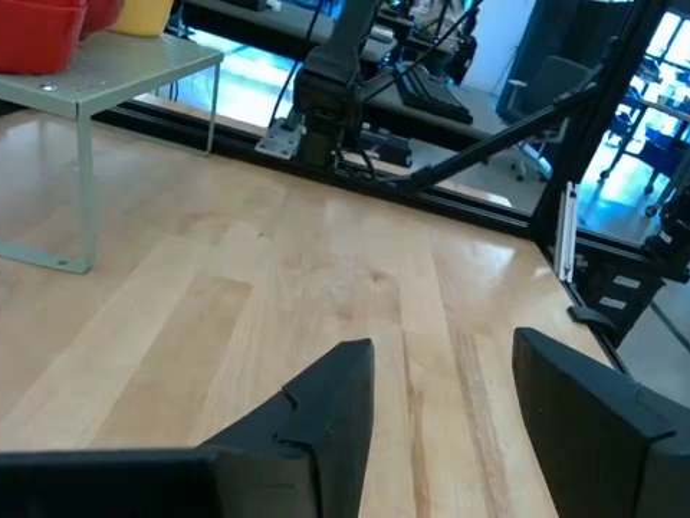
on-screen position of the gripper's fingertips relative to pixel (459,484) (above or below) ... above
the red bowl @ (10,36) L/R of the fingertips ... left
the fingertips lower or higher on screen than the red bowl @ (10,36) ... lower
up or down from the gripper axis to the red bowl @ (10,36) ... up
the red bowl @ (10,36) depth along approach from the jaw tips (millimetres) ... 216
